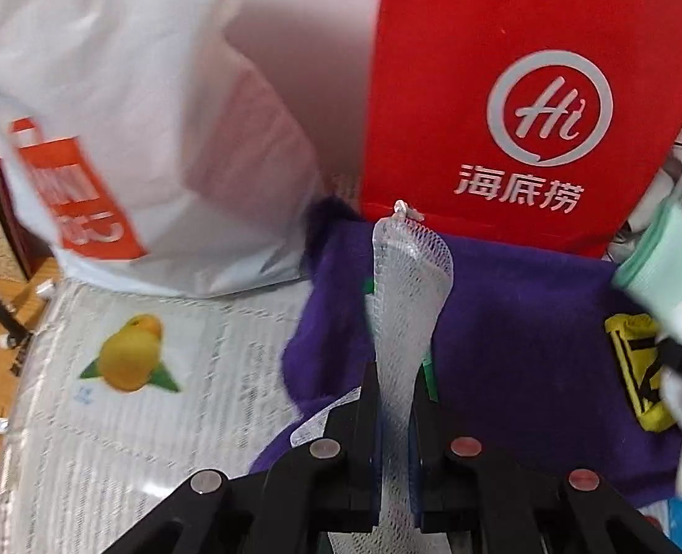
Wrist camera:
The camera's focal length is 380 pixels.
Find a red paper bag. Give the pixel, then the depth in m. (534, 64), 0.170 m
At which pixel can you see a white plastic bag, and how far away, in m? (137, 95), 0.129 m
